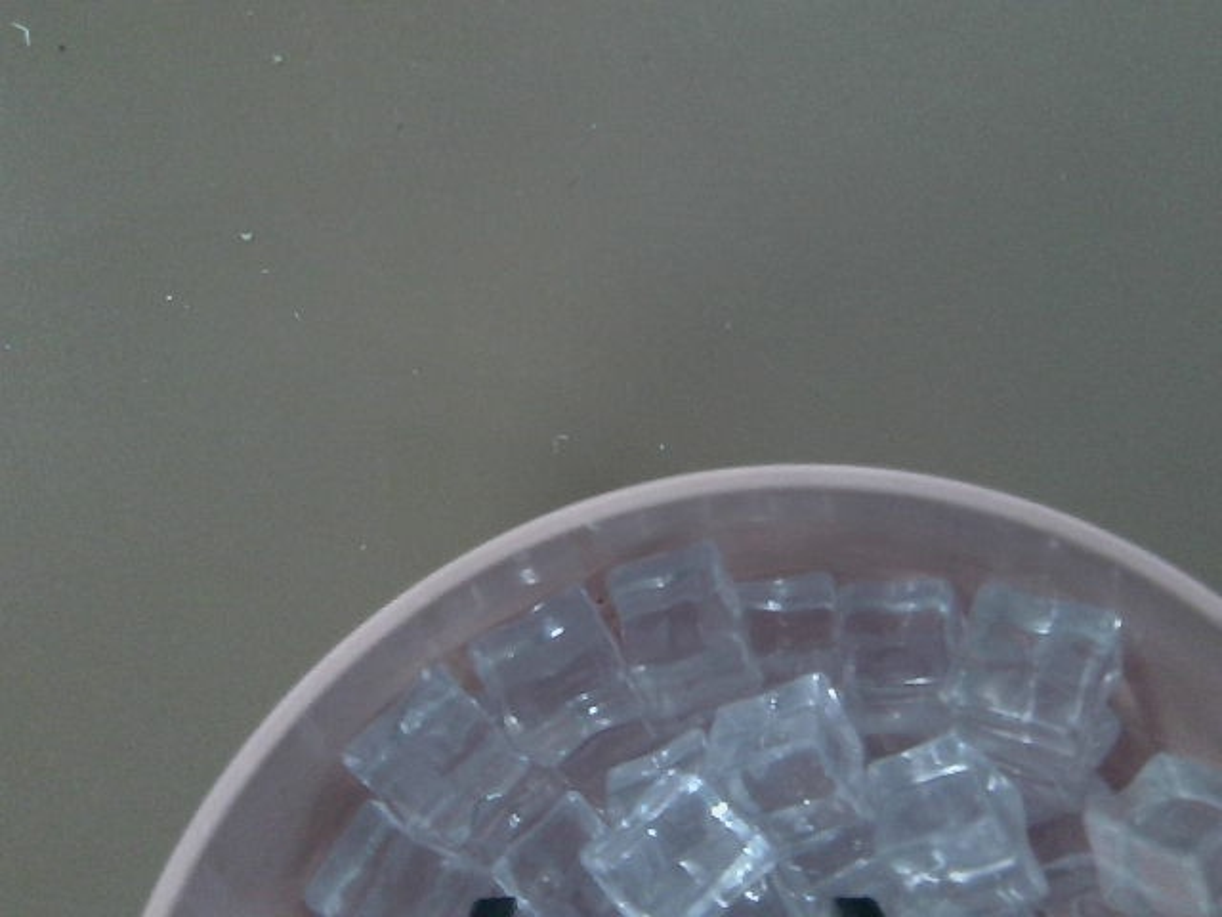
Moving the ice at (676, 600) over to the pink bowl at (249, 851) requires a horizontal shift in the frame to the left.
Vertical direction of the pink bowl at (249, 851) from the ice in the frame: down
